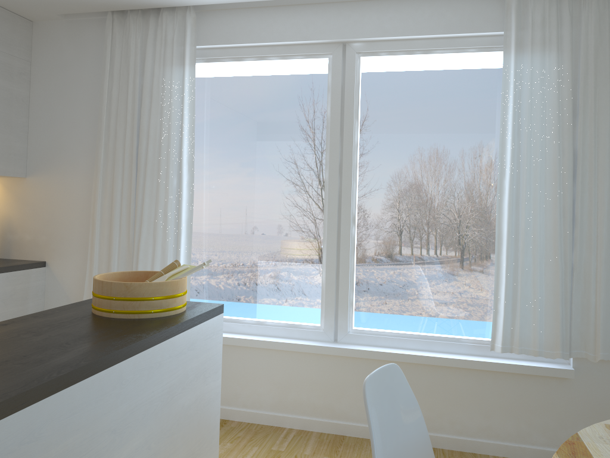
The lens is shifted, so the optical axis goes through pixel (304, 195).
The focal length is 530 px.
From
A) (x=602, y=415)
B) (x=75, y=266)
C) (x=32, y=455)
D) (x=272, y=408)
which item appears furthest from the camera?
(x=75, y=266)

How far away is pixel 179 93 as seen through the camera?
355cm

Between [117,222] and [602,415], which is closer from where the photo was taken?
[602,415]

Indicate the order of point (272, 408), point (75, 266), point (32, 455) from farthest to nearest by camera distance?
point (75, 266)
point (272, 408)
point (32, 455)

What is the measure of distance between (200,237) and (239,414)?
1.18 meters

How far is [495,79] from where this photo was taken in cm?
319

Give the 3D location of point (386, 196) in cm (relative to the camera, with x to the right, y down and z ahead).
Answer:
(51, 1, 333)

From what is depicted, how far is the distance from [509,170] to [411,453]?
1833 mm

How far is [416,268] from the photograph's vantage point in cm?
327

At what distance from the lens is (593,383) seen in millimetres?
2935

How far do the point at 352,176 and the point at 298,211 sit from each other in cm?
43

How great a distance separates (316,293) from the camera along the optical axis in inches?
135

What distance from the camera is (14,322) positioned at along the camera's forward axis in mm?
1890

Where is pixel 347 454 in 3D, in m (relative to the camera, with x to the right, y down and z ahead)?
(0.24, 1.47, 3.00)

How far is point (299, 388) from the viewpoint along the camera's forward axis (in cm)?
333

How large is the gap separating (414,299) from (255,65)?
6.06 feet

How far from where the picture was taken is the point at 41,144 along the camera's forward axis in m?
3.84

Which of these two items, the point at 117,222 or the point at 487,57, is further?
the point at 117,222

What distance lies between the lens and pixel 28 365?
1.41m

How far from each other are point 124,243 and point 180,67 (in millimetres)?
1245

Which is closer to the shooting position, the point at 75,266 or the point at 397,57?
the point at 397,57

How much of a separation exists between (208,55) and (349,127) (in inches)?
43.8

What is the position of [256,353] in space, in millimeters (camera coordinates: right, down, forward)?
(-314, 1017, 3406)
